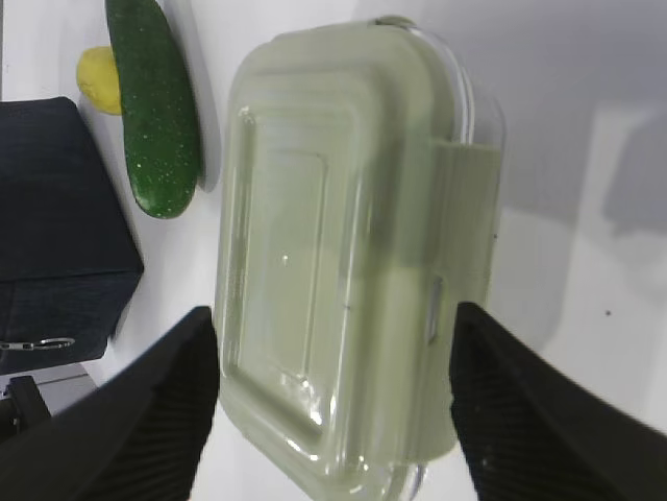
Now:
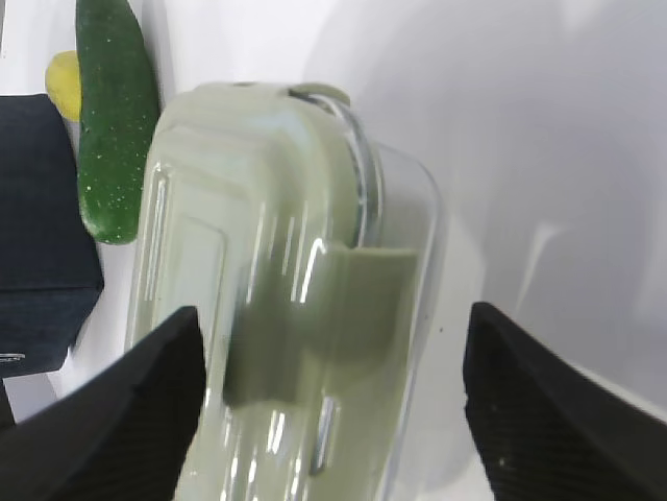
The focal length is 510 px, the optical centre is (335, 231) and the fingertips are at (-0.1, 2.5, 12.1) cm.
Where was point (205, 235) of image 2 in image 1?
[301, 162]
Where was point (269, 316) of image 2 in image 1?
[377, 217]
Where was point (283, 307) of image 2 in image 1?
[391, 205]
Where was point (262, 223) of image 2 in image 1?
[366, 136]
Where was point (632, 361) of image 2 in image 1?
out of view
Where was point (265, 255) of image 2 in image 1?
[371, 162]
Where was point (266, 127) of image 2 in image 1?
[363, 54]
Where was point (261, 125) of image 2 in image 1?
[357, 53]
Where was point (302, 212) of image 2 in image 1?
[406, 118]
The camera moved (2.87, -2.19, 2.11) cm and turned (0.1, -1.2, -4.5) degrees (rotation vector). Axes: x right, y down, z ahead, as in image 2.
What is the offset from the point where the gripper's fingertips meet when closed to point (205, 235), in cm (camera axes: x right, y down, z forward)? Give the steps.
Match in image 1: (301, 162)
Lens distortion: small
With the camera's turn undone = (301, 162) rotated by (-0.1, 1.2, 4.5) degrees = (317, 161)
Shift in x = 317 - 205 = 112 px
Pixels from centre = 317 - 335 = -18 px
Depth = (focal length * move right - pixels from centre * move ahead) / shift = (510 * 2.87 - (-18) * 2.11) / 112 = (1463.7 - (-37.98)) / 112 = 1501.68 / 112 = 13.4 cm
Right of the camera = (x - centre x) * depth / focal length = (205 - 335) * 13.4 / 510 = -3.4 cm
Down from the camera = (y - centre y) * depth / focal length = (235 - 231) * 13.4 / 510 = 0.1 cm
Offset = (right, down, depth) - fingertips = (-3.4, 0.1, 13.4) - (-0.1, 2.5, 12.1) = (-3.3, -2.4, 1.3) cm
Between the fingers? no
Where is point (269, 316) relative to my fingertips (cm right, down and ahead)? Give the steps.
Match in image 1: (377, 217)
Lens distortion: small
With the camera's turn undone = (377, 217) rotated by (-0.1, 1.2, 4.5) degrees = (389, 222)
Shift in x = 389 - 269 = 120 px
Pixels from centre = 389 - 335 = 54 px
Depth = (focal length * move right - pixels from centre * move ahead) / shift = (510 * 2.87 - 54 * 2.11) / 120 = (1463.7 - 113.94) / 120 = 1349.76 / 120 = 11.2 cm
Right of the camera = (x - centre x) * depth / focal length = (269 - 335) * 11.2 / 510 = -1.4 cm
Down from the camera = (y - centre y) * depth / focal length = (316 - 231) * 11.2 / 510 = 1.9 cm
Offset = (right, down, depth) - fingertips = (-1.4, 1.9, 11.2) - (-0.1, 2.5, 12.1) = (-1.3, -0.6, -0.9) cm
Between the fingers? yes
